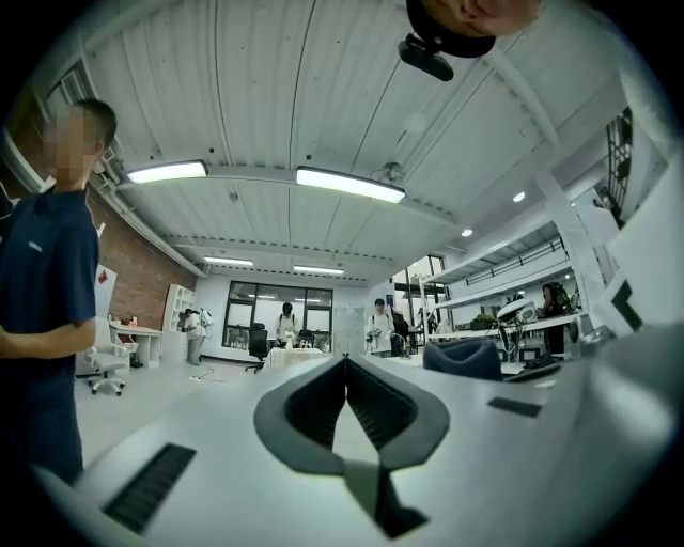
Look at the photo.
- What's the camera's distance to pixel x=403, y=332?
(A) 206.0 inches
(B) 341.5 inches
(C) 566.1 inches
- (A) 206.0 inches
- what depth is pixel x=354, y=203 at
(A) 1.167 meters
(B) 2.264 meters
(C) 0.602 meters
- (B) 2.264 meters
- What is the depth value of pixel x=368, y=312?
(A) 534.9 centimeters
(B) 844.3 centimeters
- (A) 534.9 centimeters
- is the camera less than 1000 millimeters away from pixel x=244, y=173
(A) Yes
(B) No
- (B) No
